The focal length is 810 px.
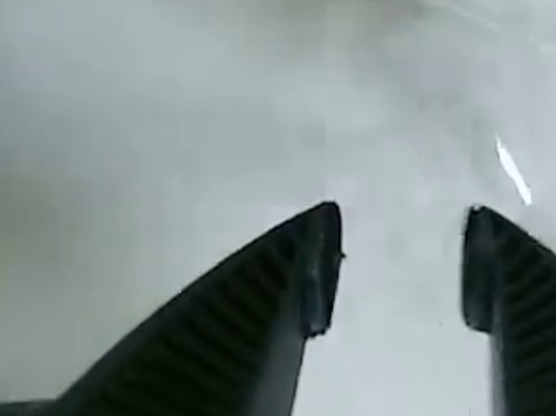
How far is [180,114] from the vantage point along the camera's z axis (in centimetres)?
16.5

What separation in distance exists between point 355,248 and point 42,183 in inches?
2.56

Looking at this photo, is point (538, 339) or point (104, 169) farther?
point (104, 169)

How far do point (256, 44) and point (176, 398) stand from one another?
7.9 cm

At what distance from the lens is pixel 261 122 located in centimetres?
16.3

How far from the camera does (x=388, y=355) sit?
7.34 inches

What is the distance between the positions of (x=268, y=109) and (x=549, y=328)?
7.7 centimetres

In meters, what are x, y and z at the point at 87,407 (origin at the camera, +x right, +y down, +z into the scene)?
(-0.020, 0.022, 0.096)

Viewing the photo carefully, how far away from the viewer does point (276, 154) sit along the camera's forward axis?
0.544 ft

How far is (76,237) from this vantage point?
180 millimetres

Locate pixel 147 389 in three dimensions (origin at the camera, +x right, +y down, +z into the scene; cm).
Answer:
(-1.5, 2.1, 9.9)

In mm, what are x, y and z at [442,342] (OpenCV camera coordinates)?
(37, 31, 184)

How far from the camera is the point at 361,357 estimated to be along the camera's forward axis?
0.615ft

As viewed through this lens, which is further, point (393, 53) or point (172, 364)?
point (393, 53)

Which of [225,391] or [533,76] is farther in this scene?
[533,76]

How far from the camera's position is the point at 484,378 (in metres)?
0.19

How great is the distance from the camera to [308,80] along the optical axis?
0.519 ft

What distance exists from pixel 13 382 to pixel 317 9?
110 millimetres

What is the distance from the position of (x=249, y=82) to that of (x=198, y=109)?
1.2 cm

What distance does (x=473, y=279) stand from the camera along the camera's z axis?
0.12 m
